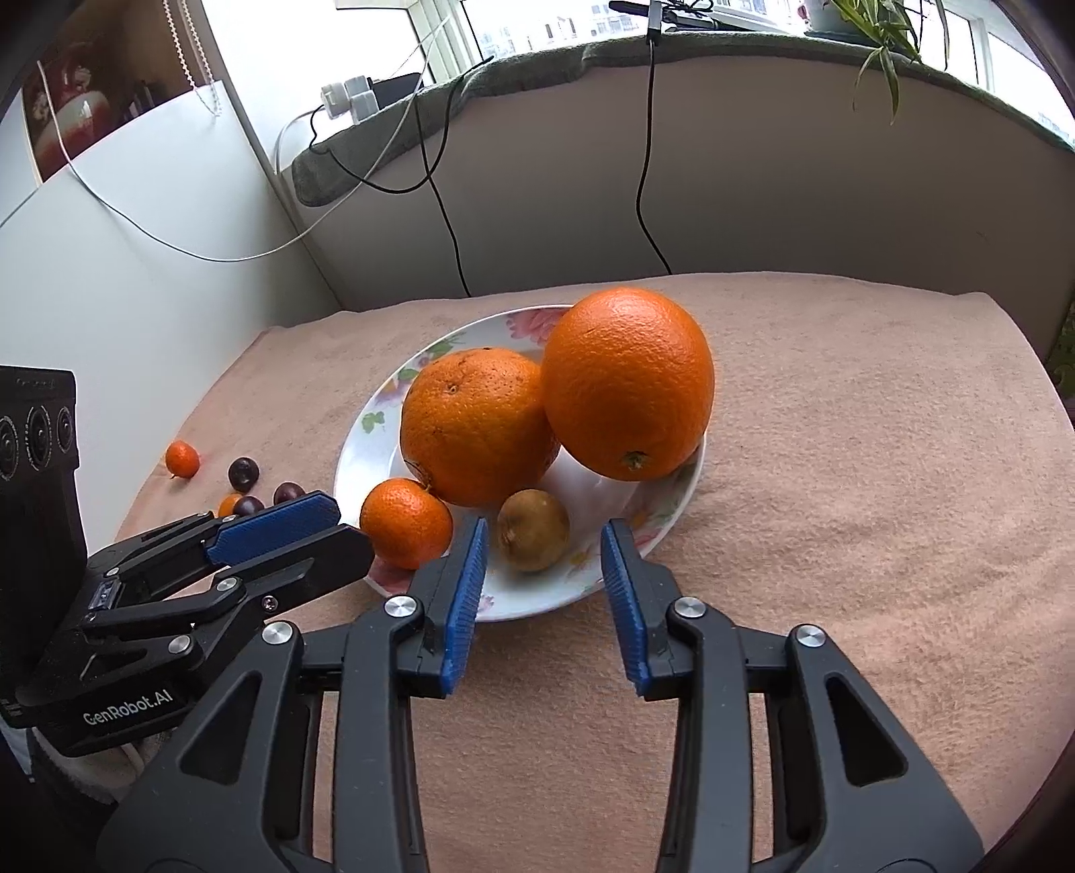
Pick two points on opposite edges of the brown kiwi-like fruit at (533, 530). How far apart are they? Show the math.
True size ≈ 3.1 cm
Endpoints: (533, 489), (533, 571)
Apparent size = 571 − 489 = 82 px
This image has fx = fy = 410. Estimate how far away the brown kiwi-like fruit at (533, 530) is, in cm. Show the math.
Distance = focal length × true size ÷ apparent size = 410 × 3.1 ÷ 82 = 15.5 cm
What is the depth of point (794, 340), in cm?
20.9
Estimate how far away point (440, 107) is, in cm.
32.6
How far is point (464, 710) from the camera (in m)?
0.13
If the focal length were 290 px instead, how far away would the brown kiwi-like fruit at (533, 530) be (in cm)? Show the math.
Distance = focal length × true size ÷ apparent size = 290 × 3.1 ÷ 82 = 11.0 cm
